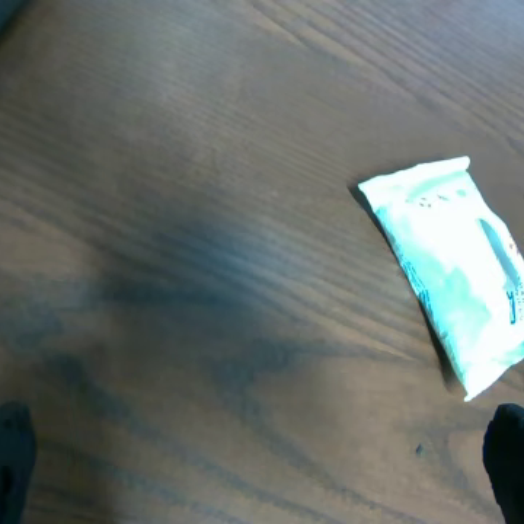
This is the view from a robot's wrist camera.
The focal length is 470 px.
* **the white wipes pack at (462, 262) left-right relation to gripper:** Right
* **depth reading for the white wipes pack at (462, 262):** 244 mm
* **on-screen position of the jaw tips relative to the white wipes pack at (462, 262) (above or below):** Below
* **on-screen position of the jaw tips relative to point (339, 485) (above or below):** Above
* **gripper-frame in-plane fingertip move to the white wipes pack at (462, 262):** 107 mm right, 35 mm down
